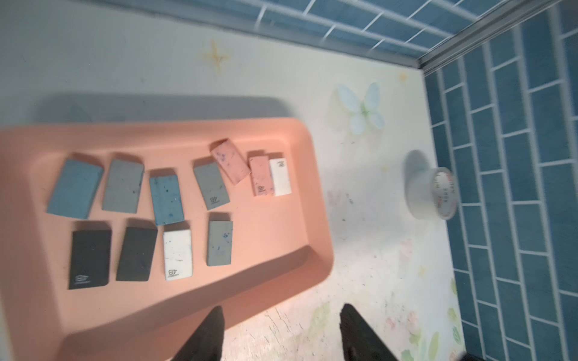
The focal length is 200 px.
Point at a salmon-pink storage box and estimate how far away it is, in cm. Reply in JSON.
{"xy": [123, 320], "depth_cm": 18.2}
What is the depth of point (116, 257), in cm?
18.2
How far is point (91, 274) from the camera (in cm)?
16.9
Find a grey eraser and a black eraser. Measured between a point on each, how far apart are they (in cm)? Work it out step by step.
Grey eraser: pixel (219, 247), depth ≈ 21.5 cm
Black eraser: pixel (91, 242), depth ≈ 17.2 cm
Gap in the image plane ≈ 9.8 cm
Depth gap = 21.5 - 17.2 = 4.3 cm
Total distance = √(gap in the image plane² + depth gap²) = √(9.8² + 4.3²) = 10.7 cm
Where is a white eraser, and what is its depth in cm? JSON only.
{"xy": [175, 238], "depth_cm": 19.8}
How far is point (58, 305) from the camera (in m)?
0.163
